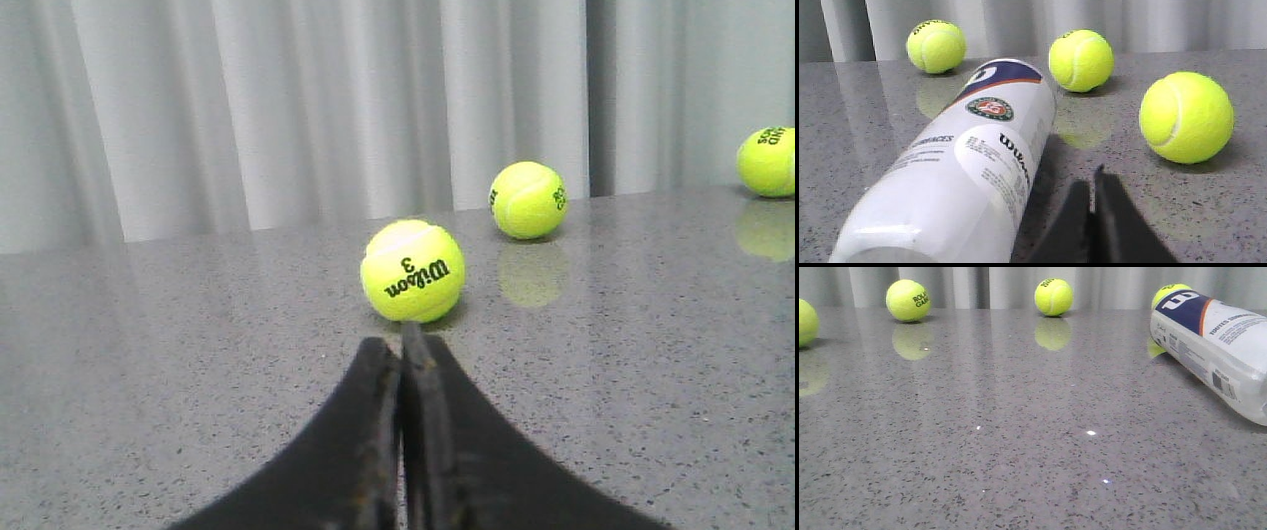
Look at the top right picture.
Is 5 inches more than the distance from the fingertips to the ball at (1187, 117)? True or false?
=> false
